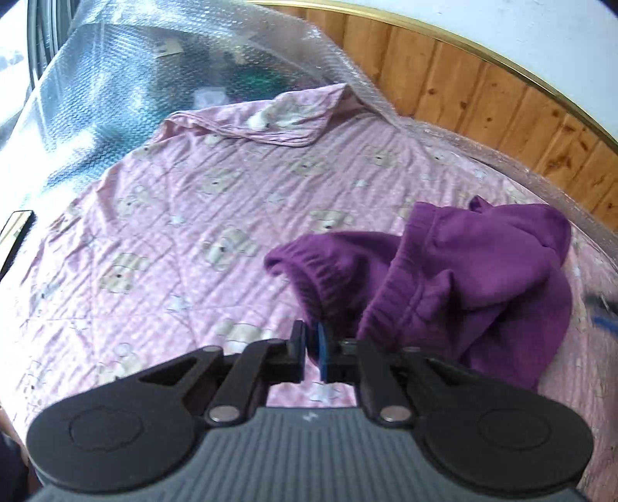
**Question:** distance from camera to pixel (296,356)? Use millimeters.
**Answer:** 98 millimeters

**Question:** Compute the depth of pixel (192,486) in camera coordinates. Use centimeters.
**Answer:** 3.6 centimeters

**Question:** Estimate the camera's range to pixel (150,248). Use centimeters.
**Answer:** 30.5 centimeters

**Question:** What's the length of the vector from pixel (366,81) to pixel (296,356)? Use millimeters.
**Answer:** 518 millimeters

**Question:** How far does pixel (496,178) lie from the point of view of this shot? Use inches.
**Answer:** 17.7 inches

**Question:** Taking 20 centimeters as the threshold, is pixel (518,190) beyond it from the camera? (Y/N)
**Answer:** Y

